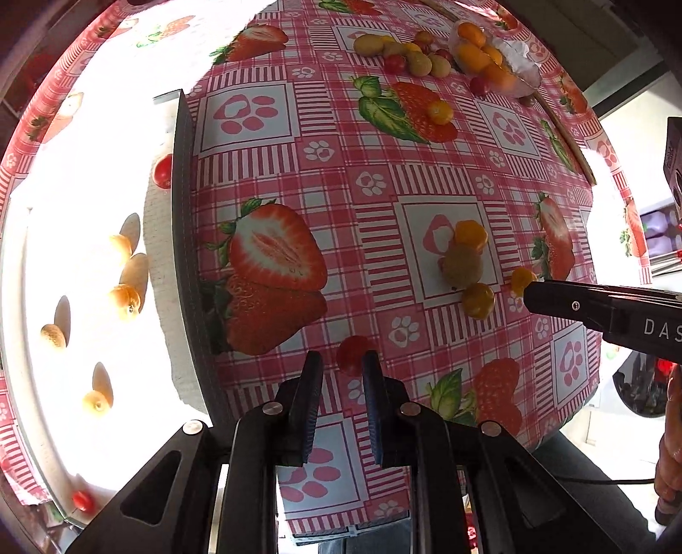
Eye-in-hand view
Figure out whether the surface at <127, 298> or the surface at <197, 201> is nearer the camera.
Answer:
The surface at <127, 298>.
